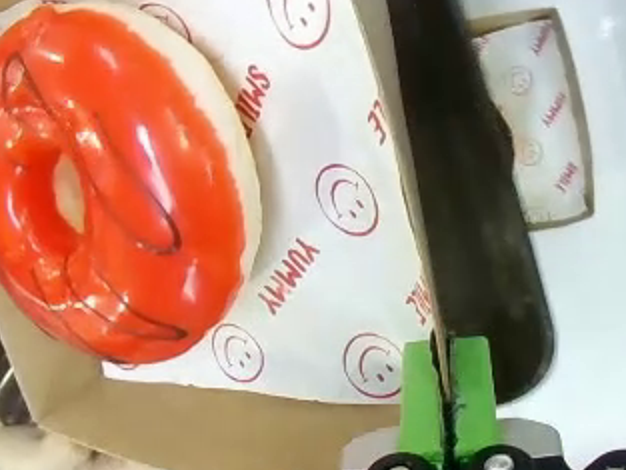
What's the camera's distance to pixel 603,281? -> Roughly 45.7 centimeters.
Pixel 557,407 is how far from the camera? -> Approximately 50.7 centimeters.
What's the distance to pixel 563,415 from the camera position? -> Maybe 50.8 centimeters.
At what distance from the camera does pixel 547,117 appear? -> Maybe 42.3 centimeters.
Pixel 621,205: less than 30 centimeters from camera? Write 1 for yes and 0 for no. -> 0
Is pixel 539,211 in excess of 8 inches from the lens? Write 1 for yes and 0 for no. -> 1
